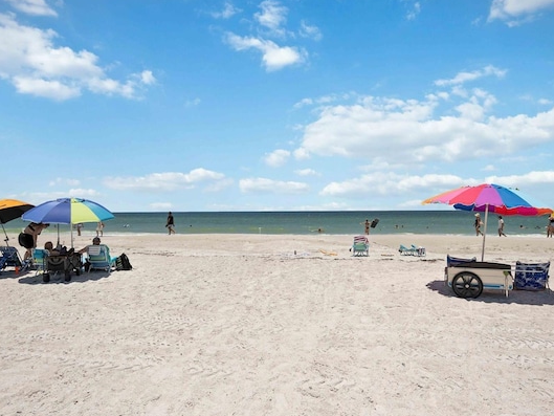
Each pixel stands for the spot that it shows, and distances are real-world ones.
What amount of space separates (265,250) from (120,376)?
45.7 feet

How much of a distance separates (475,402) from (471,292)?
208 inches

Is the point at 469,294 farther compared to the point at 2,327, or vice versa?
the point at 469,294

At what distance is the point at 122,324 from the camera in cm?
767

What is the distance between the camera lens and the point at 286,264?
14186 millimetres

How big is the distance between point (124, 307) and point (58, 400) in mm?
3944

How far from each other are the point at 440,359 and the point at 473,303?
380 centimetres

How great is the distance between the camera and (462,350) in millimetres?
6444

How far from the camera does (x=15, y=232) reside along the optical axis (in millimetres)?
39505

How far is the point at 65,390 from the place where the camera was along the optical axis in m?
5.18

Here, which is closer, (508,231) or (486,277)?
(486,277)

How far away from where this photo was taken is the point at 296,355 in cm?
621

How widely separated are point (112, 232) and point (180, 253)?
28512 mm

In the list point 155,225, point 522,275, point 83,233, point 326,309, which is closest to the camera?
point 326,309

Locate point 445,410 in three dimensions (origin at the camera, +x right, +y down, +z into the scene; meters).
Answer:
(2.11, 2.54, 4.74)

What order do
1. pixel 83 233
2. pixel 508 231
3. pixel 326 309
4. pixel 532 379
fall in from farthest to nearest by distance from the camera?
pixel 508 231 → pixel 83 233 → pixel 326 309 → pixel 532 379

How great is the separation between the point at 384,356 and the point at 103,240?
23.4 meters

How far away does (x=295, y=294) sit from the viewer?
389 inches

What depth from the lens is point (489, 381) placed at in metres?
5.42

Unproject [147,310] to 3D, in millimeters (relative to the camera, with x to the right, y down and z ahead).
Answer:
(-3021, 2391, 8589)

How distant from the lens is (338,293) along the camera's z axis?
994cm

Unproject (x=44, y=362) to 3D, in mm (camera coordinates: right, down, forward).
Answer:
(-3809, 2526, 6003)

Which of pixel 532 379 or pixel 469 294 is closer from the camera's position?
pixel 532 379
